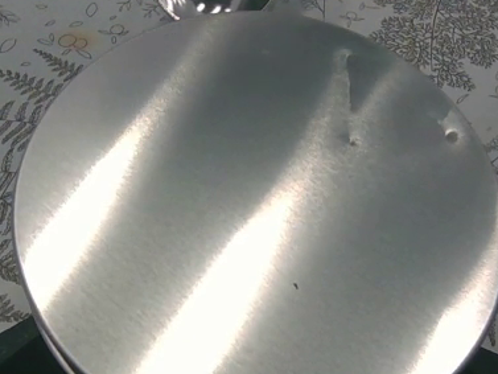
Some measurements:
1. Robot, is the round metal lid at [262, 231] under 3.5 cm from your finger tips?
no
